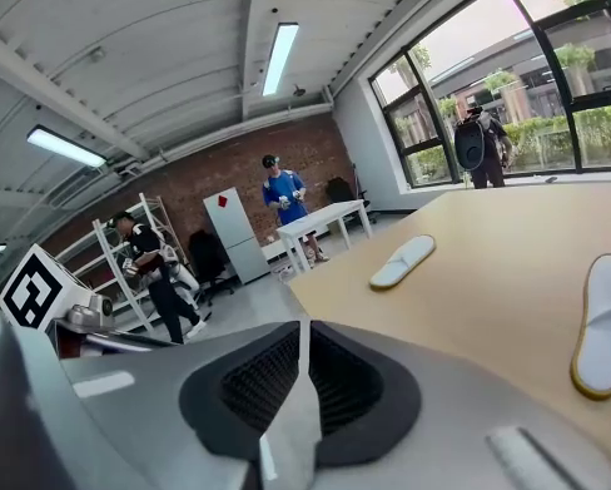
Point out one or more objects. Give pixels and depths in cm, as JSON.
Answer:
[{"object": "slippers", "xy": [401, 262], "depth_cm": 45.4}]

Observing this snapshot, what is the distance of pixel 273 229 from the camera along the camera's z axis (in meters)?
3.386

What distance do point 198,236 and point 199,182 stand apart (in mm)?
914

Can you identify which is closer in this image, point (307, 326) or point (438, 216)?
point (438, 216)

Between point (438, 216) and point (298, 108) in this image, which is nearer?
point (438, 216)

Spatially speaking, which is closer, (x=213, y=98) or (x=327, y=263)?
(x=327, y=263)

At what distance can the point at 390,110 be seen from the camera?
2.449 m

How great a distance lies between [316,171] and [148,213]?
2.887 meters

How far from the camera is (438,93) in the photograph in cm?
168.7

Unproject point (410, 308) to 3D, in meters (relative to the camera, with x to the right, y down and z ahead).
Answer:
(0.196, 0.123, 0.323)

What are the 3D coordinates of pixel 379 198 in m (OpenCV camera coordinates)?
(1.450, -0.891, 3.444)

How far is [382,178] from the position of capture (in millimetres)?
3119

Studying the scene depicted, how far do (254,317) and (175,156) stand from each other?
2.710 m

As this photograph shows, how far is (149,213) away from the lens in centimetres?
215.6

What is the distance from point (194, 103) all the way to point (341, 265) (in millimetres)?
2863

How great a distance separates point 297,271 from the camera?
2059 millimetres

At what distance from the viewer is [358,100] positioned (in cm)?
260.1

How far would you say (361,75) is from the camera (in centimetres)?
226.8
